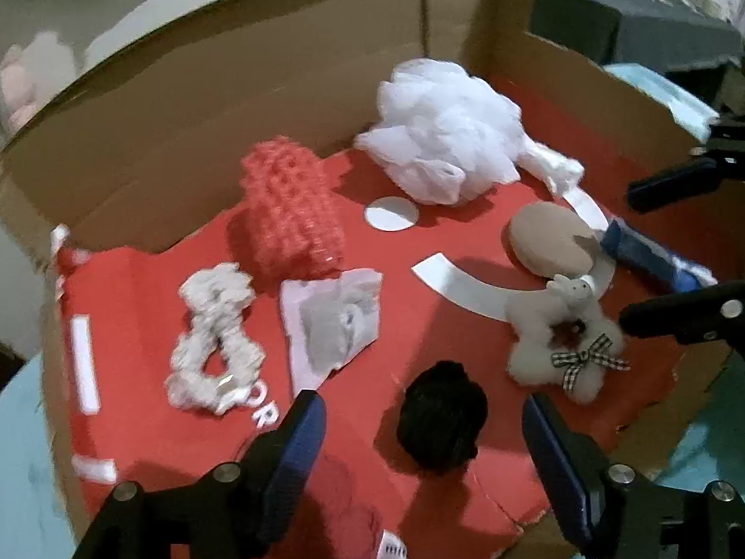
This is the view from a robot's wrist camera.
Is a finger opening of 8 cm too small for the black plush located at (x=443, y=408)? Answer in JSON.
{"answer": false}
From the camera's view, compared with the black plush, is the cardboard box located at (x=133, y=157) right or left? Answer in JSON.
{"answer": "left"}
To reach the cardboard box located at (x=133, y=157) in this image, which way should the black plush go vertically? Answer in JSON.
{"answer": "up"}
